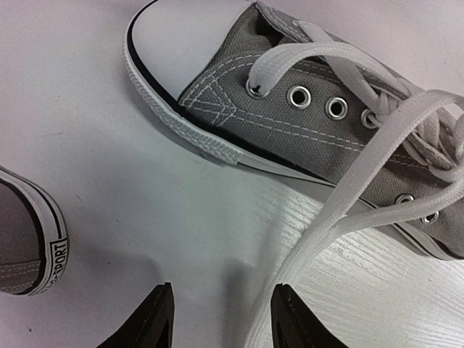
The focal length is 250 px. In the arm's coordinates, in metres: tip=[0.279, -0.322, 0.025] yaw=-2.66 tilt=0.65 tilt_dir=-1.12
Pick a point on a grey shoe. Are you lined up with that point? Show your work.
Grey shoe: at (206, 61)
Where the gripper would land if it went straight down: (225, 280)
Error right in the image ≈ -0.007 m
Error up in the image ≈ 0.093 m
Image right, in the arm's axes = (cos(yaw), sin(yaw)) = (cos(-2.66), sin(-2.66)) = (-0.886, -0.463)
Image up, in the arm's axes = (-sin(yaw), cos(yaw)) = (0.463, -0.886)
Move = error right · image right + error up · image up = -0.007 · (-0.886, -0.463) + 0.093 · (0.463, -0.886) = (0.049, -0.079) m
New position = tip + move = (0.279, -0.322) + (0.049, -0.079) = (0.328, -0.401) m
Length of the move = √(0.049² + (-0.079)²) = 0.093 m
Lined up (within 0.02 m)? 0.093 ≥ 0.02, so no
